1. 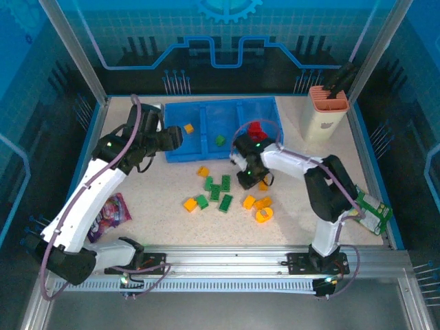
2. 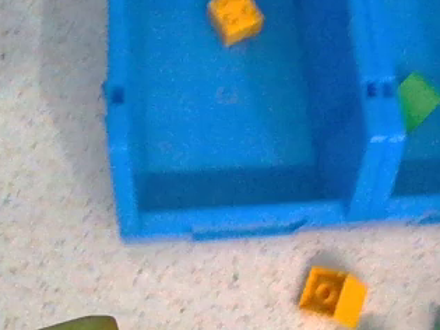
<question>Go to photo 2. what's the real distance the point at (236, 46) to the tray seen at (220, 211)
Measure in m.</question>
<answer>0.153m</answer>
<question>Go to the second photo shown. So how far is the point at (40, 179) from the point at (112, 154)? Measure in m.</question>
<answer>0.124m</answer>
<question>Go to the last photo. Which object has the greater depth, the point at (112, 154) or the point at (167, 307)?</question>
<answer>the point at (167, 307)</answer>
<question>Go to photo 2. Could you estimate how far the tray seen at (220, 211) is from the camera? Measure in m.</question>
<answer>0.337m</answer>
